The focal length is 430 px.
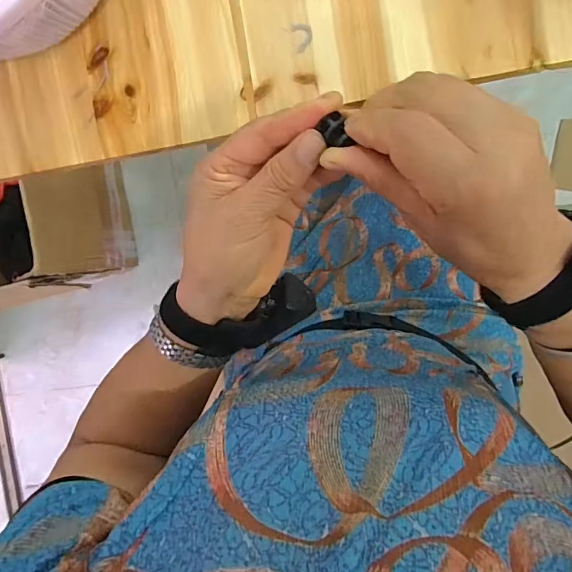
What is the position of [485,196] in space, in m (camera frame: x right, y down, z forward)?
(0.079, -0.035, 0.168)

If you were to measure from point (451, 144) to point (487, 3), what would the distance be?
0.22 m

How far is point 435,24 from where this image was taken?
1.042ft

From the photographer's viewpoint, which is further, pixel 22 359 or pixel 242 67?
pixel 22 359

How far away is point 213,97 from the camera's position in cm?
35.5

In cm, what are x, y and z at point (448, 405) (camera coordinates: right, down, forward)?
(9.8, 7.1, 26.0)

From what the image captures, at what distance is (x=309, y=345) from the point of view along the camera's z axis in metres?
0.42

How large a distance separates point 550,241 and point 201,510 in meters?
0.22

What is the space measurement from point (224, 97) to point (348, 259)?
31.4 cm

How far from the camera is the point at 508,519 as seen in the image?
0.20m

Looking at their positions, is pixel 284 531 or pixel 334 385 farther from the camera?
pixel 334 385

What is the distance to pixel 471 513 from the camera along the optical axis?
204mm

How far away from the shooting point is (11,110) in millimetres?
394

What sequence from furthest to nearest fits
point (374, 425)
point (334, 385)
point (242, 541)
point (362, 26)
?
point (362, 26) → point (334, 385) → point (374, 425) → point (242, 541)

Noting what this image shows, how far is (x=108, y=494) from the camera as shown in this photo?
0.27 m

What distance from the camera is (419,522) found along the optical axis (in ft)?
0.65

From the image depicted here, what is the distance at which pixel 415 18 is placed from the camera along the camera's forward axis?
0.32 metres

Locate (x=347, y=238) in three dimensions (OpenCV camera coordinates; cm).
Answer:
(9.2, -7.0, 62.8)

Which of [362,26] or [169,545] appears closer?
[169,545]

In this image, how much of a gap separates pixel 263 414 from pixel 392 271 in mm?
354

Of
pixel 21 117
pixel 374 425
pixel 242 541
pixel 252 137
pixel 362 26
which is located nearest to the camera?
pixel 242 541

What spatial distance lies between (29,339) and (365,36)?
1351 mm

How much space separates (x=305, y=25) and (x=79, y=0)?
0.561 feet
